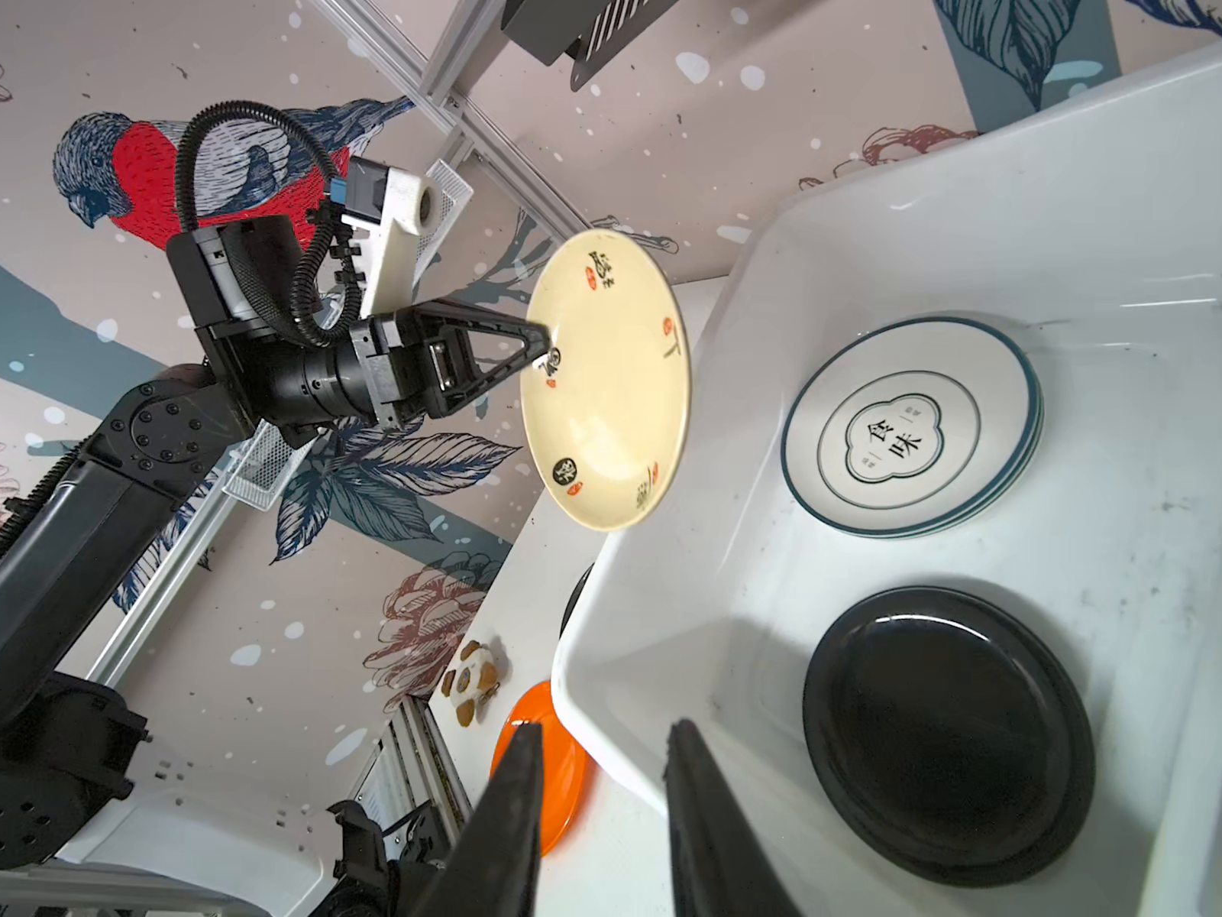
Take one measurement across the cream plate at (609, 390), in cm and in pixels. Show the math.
Real size ≈ 15.1 cm
Opposite edges: (590, 527), (622, 234)
Apparent size = √((622 − 590)² + (527 − 234)²) = 295 px
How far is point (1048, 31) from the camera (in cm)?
33.6
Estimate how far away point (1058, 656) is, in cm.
28.9
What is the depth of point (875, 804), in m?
0.303
